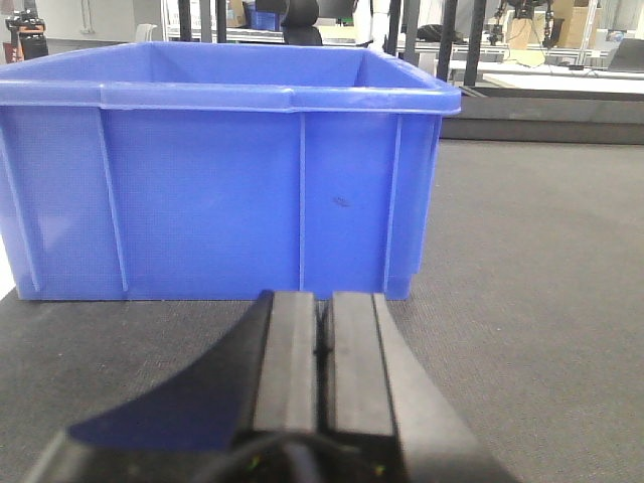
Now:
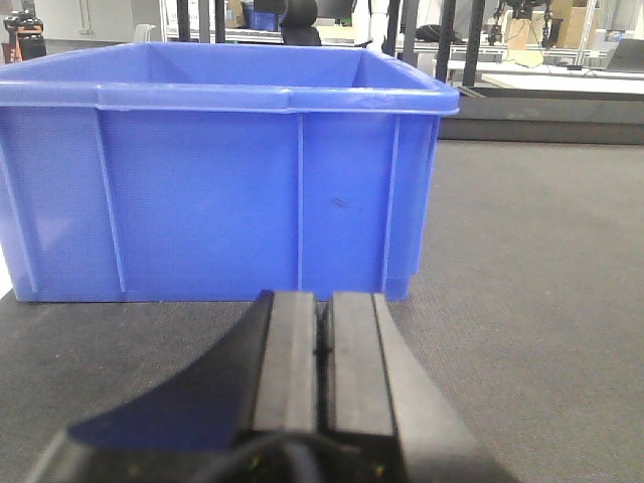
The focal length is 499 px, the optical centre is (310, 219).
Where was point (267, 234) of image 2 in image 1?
[268, 234]
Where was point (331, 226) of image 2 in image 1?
[333, 226]
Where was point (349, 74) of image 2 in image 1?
[351, 74]
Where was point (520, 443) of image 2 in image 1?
[522, 441]
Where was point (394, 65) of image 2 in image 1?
[396, 65]
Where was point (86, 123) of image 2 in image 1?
[88, 122]
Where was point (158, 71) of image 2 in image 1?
[160, 71]
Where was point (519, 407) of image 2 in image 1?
[521, 405]
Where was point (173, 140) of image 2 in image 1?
[175, 139]
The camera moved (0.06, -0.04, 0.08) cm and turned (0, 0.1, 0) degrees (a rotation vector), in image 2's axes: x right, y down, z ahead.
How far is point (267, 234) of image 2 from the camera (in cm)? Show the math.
Match in image 1: (268, 234)
Lens distortion: small
Without the rotation = (268, 234) rotated by (0, -0.1, 0) degrees = (267, 234)
Parallax in x = 267 - 267 = 0 px, too small to triangulate
Depth by eye: about 37.6 cm
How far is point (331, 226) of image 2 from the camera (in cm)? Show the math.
Match in image 1: (333, 226)
Lens distortion: small
Without the rotation = (333, 226) rotated by (0, -0.1, 0) degrees = (332, 226)
Parallax in x = 332 - 331 = 1 px, too small to triangulate
Depth by eye: about 37.6 cm
